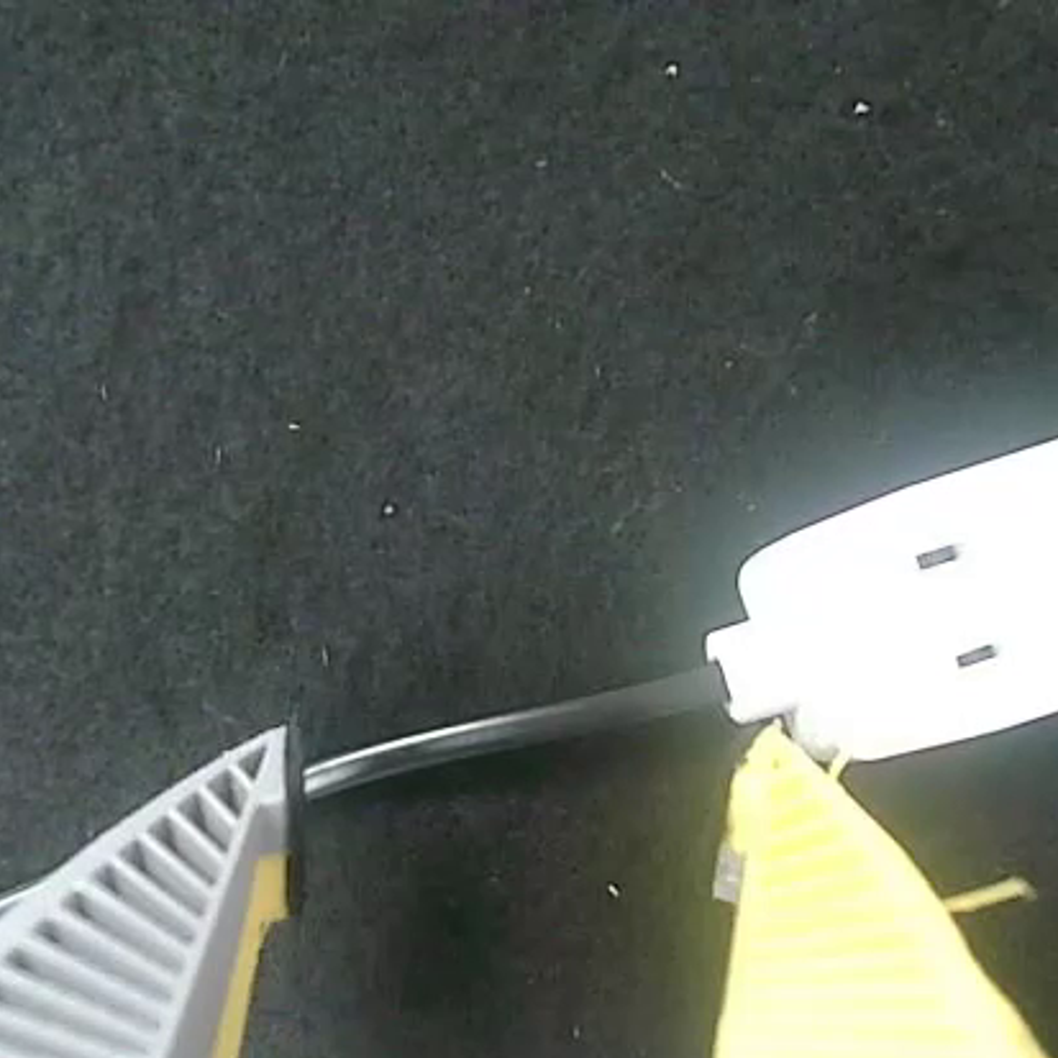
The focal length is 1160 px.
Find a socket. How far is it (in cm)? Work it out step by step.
Position in the image: (982, 598)
Opposite edges: (924, 483), (1006, 729)
Size in the image = √((1006 − 924)² + (729 − 483)²) = 259 px
Physical size ≈ 3.0 cm
Distance = focal length × physical size ÷ size in the image = 1160 × 3.0 ÷ 259 = 13.4 cm
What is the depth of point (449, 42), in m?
0.175
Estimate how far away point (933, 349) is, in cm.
16.4
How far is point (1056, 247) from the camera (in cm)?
16.7
